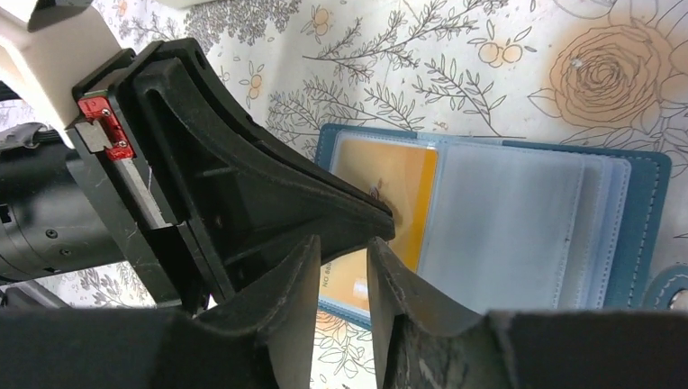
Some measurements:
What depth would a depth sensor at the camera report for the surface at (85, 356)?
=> Roughly 3.1 cm from the viewpoint.
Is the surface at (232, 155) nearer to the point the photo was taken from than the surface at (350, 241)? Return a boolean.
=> true
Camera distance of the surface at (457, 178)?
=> It's about 18.3 cm away.
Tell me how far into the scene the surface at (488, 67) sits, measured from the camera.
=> It's about 17.8 cm away.
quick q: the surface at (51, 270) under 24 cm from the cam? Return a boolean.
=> true
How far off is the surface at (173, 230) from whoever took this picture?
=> That's 14.7 cm.
